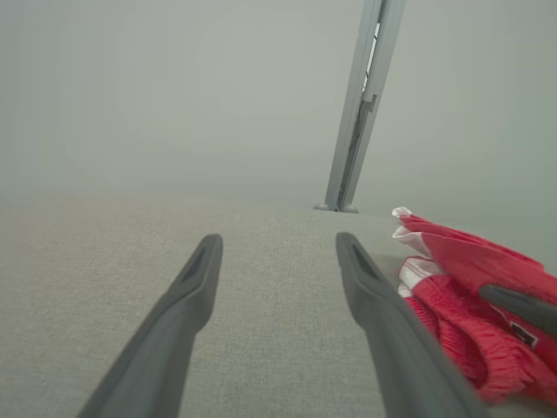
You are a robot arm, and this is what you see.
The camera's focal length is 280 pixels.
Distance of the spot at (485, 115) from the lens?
60.9 centimetres

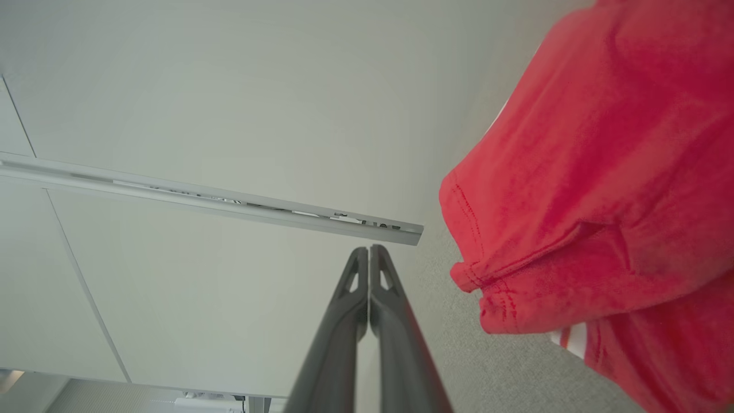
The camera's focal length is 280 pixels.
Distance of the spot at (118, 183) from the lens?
73.3 centimetres

